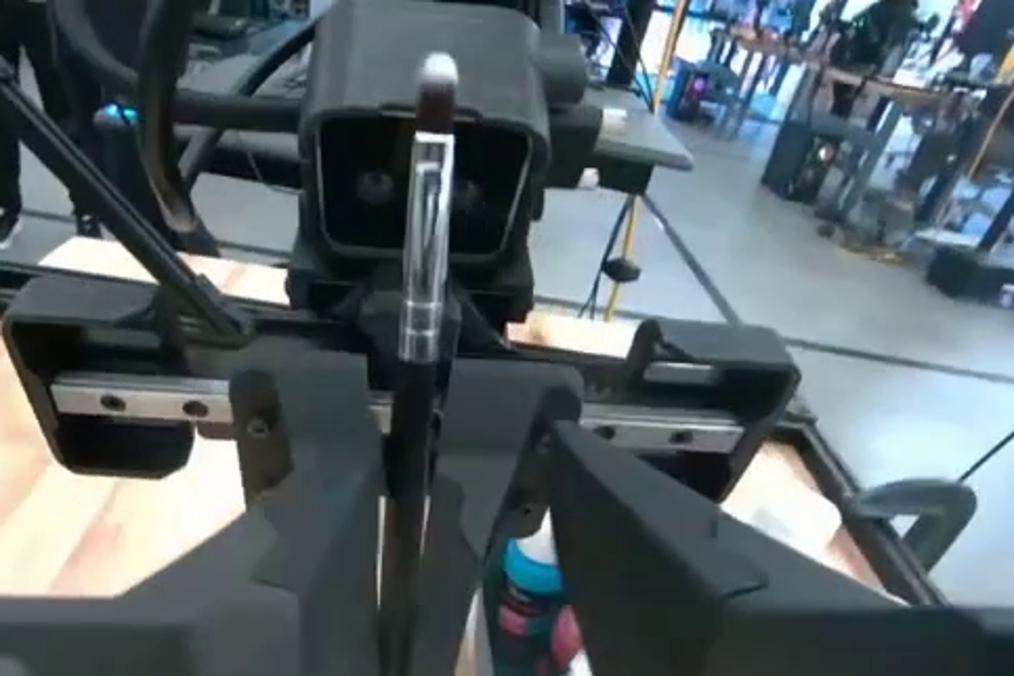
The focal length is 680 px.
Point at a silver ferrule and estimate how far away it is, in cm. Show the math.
Location: (431, 150)
Edge pixels: (418, 362), (435, 132)
Span in the image = sqrt((435 - 418)^2 + (362 - 132)^2) = 231 px
Actual span ≈ 3.2 cm
Distance = focal length * actual span / span in the image = 680 * 3.2 / 231 = 9.4 cm
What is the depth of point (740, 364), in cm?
15.2
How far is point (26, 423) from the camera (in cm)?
47.5
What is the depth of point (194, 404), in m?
0.17
